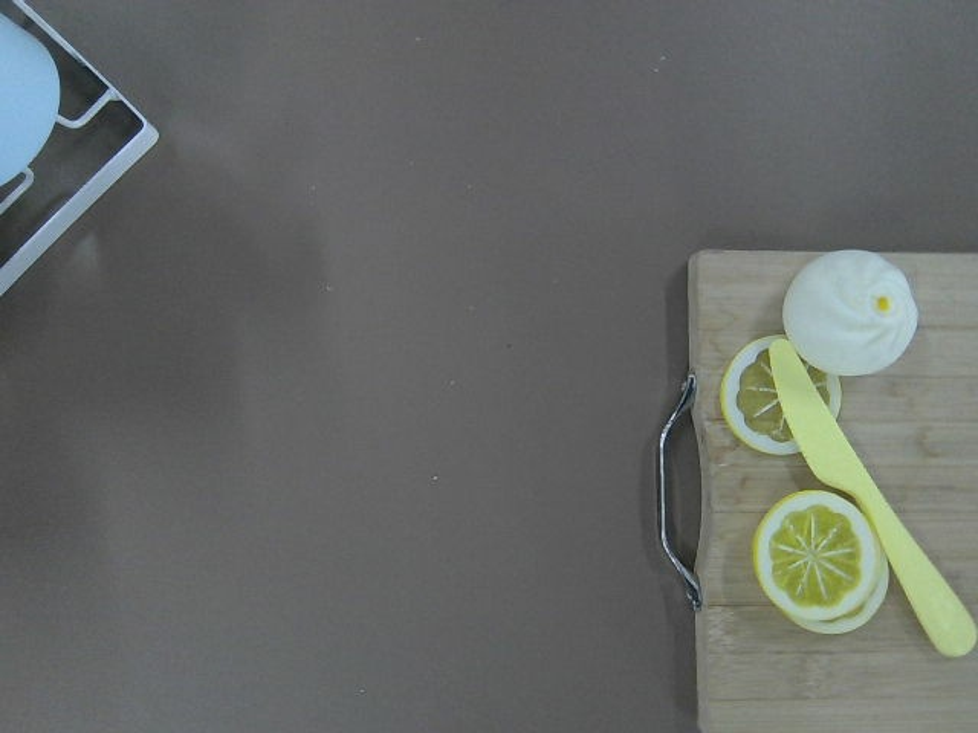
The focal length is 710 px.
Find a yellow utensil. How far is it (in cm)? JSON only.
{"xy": [945, 619], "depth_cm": 33.4}
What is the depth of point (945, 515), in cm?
35.0
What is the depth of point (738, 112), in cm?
37.4
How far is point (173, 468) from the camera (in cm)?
35.0
